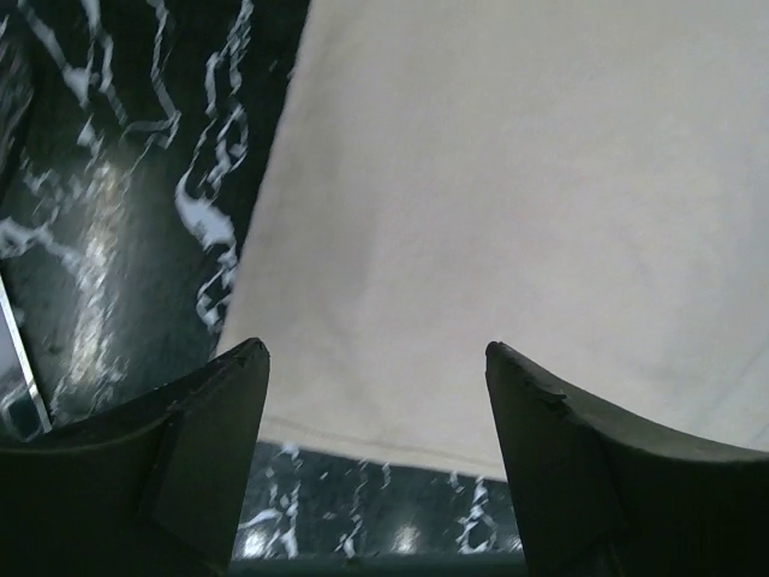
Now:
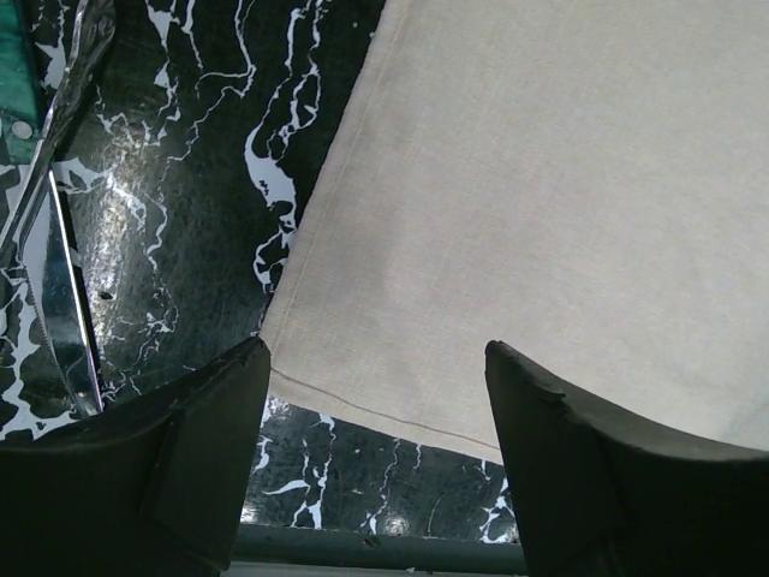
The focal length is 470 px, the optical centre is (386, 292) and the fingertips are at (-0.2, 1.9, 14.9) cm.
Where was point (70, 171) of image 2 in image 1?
[4, 231]
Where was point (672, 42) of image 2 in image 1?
[590, 52]
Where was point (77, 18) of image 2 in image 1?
out of view
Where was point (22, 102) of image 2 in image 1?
out of view
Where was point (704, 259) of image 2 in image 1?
[651, 254]
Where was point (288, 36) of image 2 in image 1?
[207, 84]
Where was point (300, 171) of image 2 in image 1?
[236, 209]
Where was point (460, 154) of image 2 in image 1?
[393, 178]
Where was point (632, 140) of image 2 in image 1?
[563, 147]
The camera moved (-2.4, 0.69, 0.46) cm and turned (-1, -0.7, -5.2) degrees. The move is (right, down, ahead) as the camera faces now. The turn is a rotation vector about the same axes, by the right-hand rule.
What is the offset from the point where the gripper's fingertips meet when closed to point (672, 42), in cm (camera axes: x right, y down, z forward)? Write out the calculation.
Match in image 1: (590, 52)
Lens distortion: small
With the camera's turn undone = (590, 52) rotated by (1, 0.7, 5.2) degrees = (620, 60)
Disparity in x = 620 - 672 = -52 px
Pixels from centre = 620 - 386 = 234 px
Depth = (focal length * move right - pixels from centre * move ahead) / disparity = (470 * (-2.4) - 234 * 0.46) / (-52) = (-1128 - 107.64) / (-52) = -1235.64 / (-52) = 23.8 cm
Right of the camera ≈ 14.7 cm
Down from the camera ≈ -12.9 cm
From the fingertips = (right, down, depth) - fingertips = (14.7, -12.9, 23.8) - (-0.2, 1.9, 14.9) = (14.9, -14.8, 8.9) cm
If I closed now, would that point be between the fingertips? no
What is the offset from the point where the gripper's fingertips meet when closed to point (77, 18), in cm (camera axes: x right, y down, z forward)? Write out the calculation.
Match in image 1: out of view, so can't triangulate
Depth ≈ 15.4 cm
Right of the camera ≈ -10.3 cm
Down from the camera ≈ -9.1 cm
From the fingertips = (right, down, depth) - fingertips = (-10.3, -9.1, 15.4) - (-0.2, 1.9, 14.9) = (-10.1, -11.0, 0.5) cm
If I closed now, would that point be between the fingertips? no
